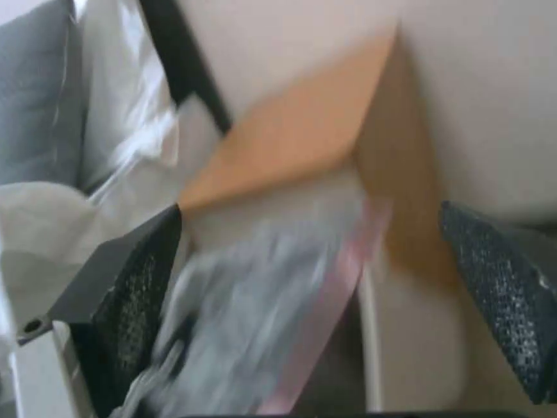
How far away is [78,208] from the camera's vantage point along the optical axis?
479 millimetres

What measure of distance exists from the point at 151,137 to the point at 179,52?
21.0 centimetres

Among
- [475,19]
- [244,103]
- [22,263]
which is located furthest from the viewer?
[244,103]

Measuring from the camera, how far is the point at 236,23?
72.7 centimetres

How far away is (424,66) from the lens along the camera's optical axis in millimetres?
598

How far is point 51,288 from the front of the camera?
0.45 m

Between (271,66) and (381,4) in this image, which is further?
(271,66)

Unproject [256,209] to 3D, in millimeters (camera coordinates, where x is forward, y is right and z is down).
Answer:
(504, -35, 0)

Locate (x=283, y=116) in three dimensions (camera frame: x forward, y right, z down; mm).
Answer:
(589, 10, -132)

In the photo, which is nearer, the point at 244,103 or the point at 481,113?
the point at 481,113

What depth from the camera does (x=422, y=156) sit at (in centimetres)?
58.4

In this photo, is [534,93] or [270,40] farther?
[270,40]

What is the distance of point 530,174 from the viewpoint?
0.61m

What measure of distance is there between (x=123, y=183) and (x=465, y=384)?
715mm

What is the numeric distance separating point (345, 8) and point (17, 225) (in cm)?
59.8

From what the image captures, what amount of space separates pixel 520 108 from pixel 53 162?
2.613ft

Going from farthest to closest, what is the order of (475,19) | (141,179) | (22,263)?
(141,179)
(475,19)
(22,263)

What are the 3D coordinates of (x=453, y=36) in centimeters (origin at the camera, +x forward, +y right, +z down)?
(55.2, 31.8, -23.5)

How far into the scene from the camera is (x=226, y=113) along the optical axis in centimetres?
86.2

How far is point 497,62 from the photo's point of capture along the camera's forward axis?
0.54 meters

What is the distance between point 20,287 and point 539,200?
911 millimetres

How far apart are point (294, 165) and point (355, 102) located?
0.11 meters

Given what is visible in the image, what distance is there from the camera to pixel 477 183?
2.194ft
